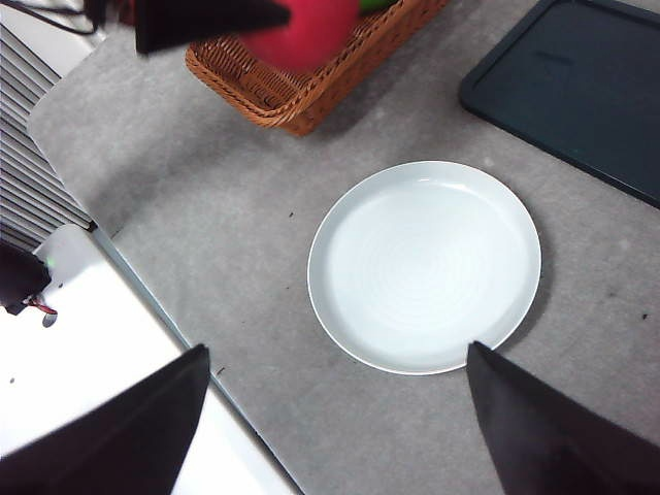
Q1. Distance of the tomato from the gripper fingertips? (Unit: metres) Answer in JSON.
A1. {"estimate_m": 0.229}

Q2. Distance of the plate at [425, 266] from the gripper fingertips? (Unit: metres) Answer in JSON.
A2. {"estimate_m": 0.271}

